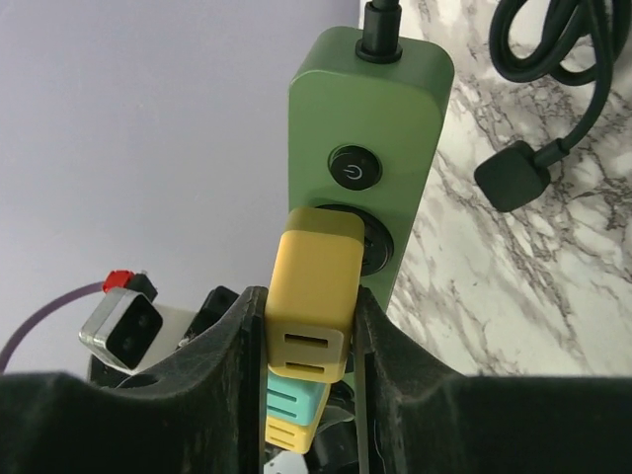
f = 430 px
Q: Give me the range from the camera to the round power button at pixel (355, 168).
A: 5.1 inches
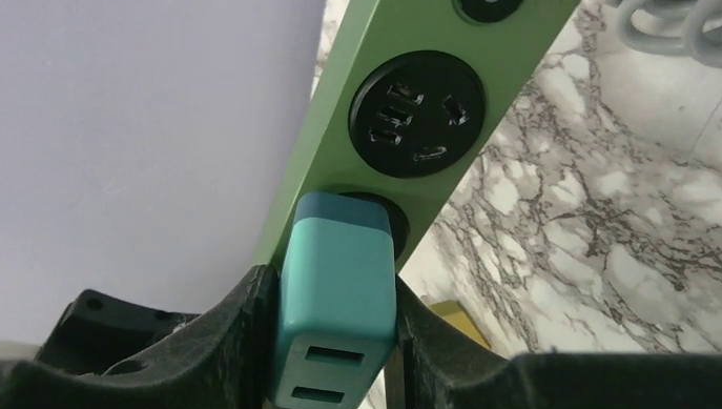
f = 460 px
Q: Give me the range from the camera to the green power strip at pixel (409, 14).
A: 3.9 inches
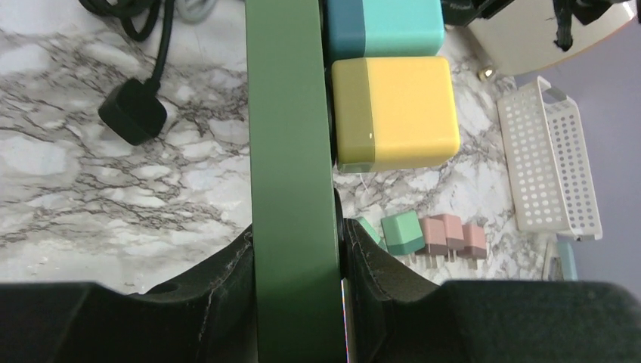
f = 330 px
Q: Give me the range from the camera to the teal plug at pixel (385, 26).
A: 4.8 inches
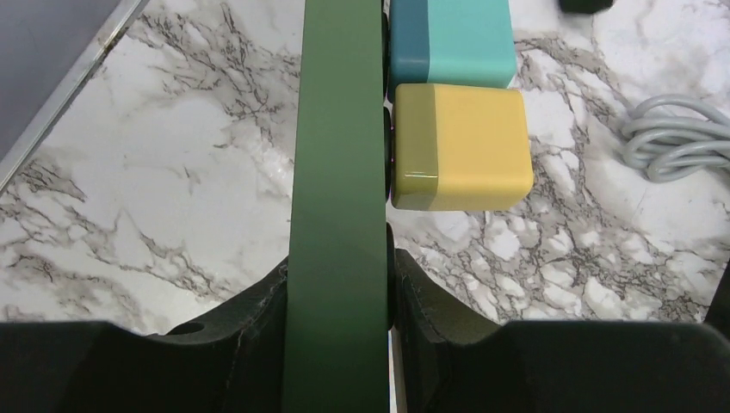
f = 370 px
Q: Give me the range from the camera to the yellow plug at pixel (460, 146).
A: 4.7 inches
